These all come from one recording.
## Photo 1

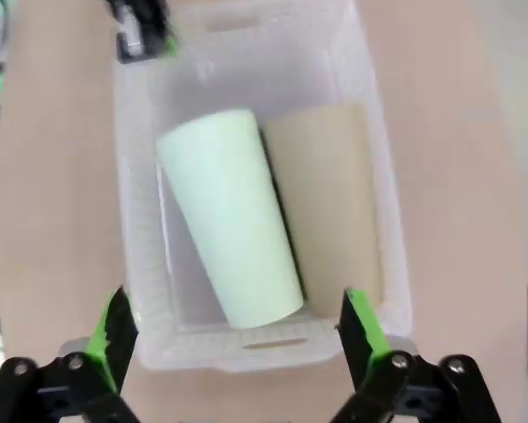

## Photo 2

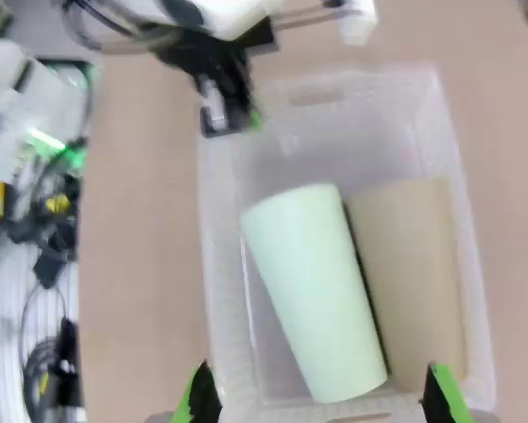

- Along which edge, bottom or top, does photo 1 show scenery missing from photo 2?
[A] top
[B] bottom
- B
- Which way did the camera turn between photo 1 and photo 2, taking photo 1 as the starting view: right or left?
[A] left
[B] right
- A
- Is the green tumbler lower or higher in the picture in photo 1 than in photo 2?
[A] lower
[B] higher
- B
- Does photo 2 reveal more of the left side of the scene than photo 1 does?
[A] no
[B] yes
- B
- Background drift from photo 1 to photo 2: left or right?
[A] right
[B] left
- A
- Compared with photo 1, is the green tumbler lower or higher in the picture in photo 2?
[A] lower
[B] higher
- A
